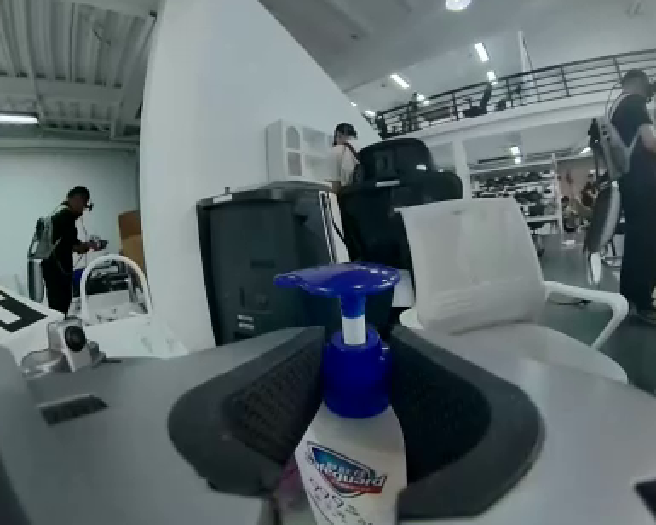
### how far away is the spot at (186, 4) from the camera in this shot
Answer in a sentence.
The scene depth at the spot at (186, 4) is 3.0 ft.

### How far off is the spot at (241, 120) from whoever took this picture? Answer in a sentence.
The camera is separated from the spot at (241, 120) by 7.2 ft.

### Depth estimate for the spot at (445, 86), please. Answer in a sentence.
The distance between the lens and the spot at (445, 86) is 17.1 ft.

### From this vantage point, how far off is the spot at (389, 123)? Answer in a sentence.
From the viewpoint of this photo, the spot at (389, 123) is 19.6 ft away.

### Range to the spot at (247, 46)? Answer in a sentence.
The z-distance from the camera to the spot at (247, 46) is 6.9 ft.

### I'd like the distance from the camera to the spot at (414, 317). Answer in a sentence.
The distance from the camera to the spot at (414, 317) is 2.3 ft.

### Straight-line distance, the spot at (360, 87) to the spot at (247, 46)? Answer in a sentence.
The segment joining the spot at (360, 87) and the spot at (247, 46) has a length of 15.9 ft.

